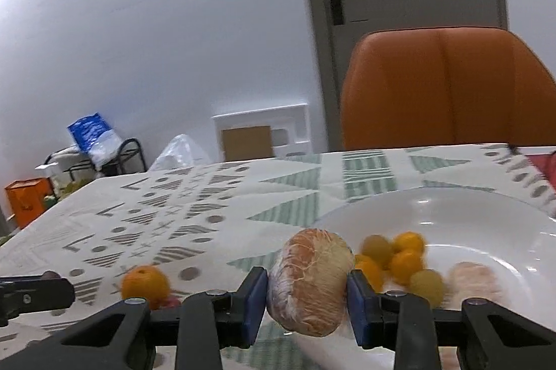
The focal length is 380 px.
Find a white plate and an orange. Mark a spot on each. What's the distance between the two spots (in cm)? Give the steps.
White plate: pixel (543, 268), depth ≈ 21.8 cm
Orange: pixel (405, 263), depth ≈ 24.4 cm
Gap in the image plane ≈ 9.5 cm
Depth gap = 24.4 - 21.8 = 2.6 cm
Distance = √(gap in the image plane² + depth gap²) = √(9.5² + 2.6²) = 9.8 cm
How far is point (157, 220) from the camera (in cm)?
40.8
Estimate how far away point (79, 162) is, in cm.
182.0
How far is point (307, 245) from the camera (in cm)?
13.1
